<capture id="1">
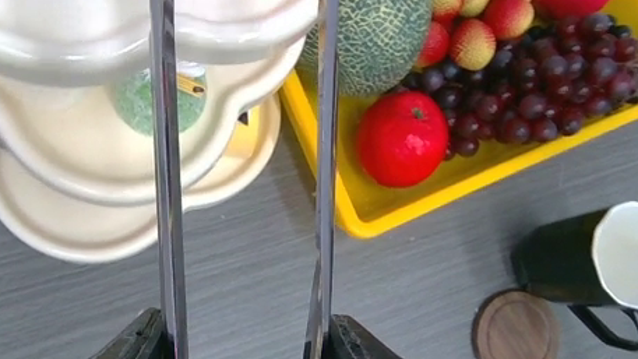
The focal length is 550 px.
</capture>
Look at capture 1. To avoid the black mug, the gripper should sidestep left.
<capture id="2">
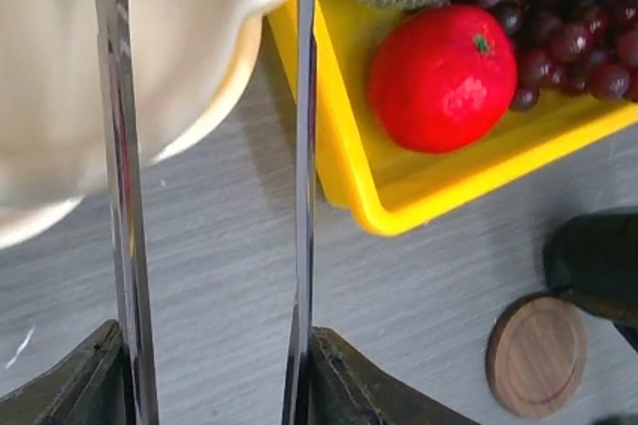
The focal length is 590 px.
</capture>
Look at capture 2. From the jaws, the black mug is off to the right as seen in the photo.
